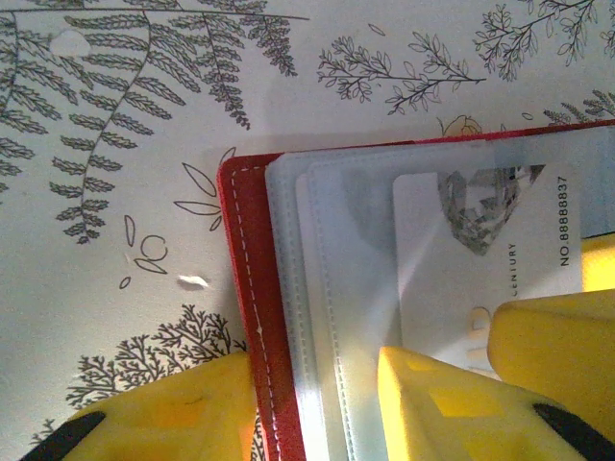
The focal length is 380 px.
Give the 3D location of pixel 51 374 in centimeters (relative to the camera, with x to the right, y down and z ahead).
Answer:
(-5.5, 3.0, 7.9)

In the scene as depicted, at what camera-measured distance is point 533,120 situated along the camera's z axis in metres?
0.131

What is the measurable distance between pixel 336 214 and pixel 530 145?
0.061 m

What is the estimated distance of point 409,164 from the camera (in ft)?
0.304

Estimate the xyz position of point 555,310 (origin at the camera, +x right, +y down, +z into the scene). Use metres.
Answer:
(0.047, 0.015, 0.071)

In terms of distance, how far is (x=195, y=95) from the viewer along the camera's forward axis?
0.089 meters

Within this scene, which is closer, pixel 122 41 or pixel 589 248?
pixel 122 41

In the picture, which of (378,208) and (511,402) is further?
(378,208)

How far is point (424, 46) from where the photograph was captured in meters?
0.113

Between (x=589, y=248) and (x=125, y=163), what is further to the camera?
(x=589, y=248)

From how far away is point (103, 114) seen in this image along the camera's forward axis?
8.2cm

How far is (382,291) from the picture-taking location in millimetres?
92

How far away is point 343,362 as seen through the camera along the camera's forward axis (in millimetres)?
89

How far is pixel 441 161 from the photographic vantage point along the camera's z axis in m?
0.094

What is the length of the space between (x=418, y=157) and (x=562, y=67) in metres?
0.089

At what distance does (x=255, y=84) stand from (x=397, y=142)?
0.144 ft

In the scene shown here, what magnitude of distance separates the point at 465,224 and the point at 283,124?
0.053 metres
